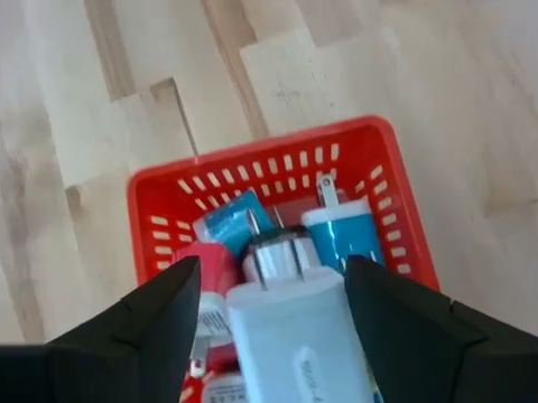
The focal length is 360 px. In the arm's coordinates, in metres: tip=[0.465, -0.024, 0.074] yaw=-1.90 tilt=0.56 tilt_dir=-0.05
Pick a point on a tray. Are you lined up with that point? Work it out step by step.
Tray: at (408, 213)
Spot straight below the gripper: (281, 269)
Error right in the image: about 0.047 m
Error up in the image: about 0.020 m
Image right, in the arm's axes = (cos(yaw), sin(yaw)) = (cos(-1.90), sin(-1.90)) = (-0.323, -0.946)
Image up, in the arm's axes = (-sin(yaw), cos(yaw)) = (0.946, -0.323)
Move = error right * image right + error up * image up = 0.047 * (-0.323, -0.946) + 0.020 * (0.946, -0.323) = (0.004, -0.051) m
New position = tip + move = (0.465, -0.024) + (0.004, -0.051) = (0.469, -0.075) m
Distance to move = sqrt(0.004^2 + (-0.051)^2) = 0.051 m
Lined up (within 0.02 m)? 0.051 >= 0.02, so no
